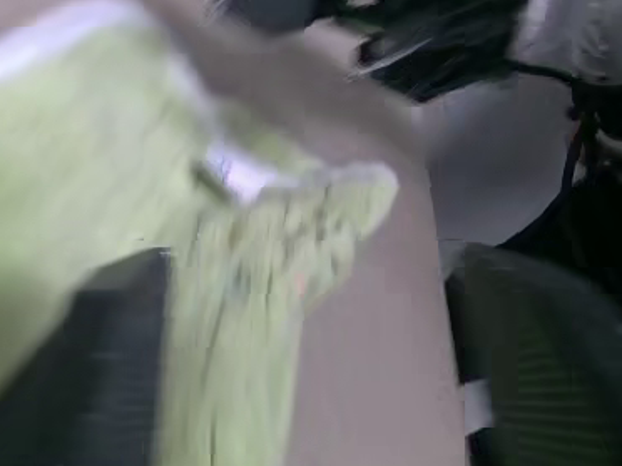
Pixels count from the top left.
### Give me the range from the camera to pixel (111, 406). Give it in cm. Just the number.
6.8

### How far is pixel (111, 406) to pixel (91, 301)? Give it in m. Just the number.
0.017

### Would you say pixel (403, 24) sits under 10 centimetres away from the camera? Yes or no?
no

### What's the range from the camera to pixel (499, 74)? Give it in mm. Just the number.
249

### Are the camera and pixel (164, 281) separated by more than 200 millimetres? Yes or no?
no

